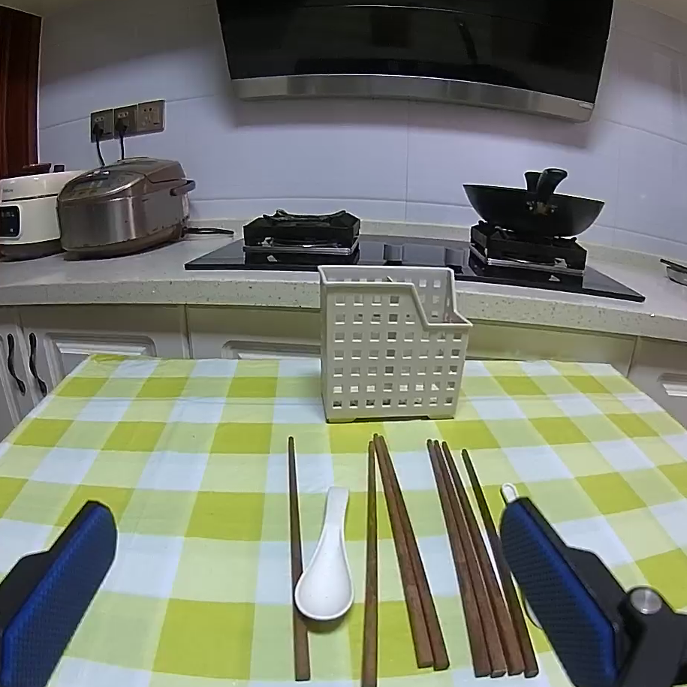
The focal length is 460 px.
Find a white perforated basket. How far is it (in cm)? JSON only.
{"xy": [395, 336], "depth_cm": 44.0}
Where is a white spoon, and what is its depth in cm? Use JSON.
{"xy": [324, 587], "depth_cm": 26.4}
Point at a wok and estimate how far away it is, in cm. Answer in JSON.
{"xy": [537, 211], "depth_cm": 72.4}
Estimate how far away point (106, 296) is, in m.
0.711
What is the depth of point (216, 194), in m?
1.200
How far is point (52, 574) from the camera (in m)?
0.076
